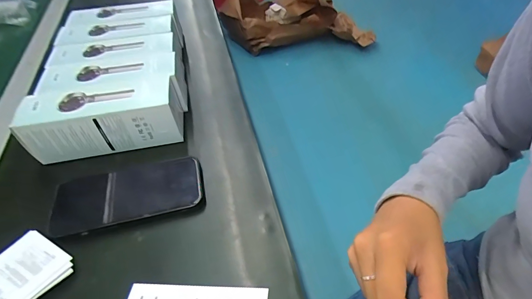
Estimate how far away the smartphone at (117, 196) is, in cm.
33.8
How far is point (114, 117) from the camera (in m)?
0.350
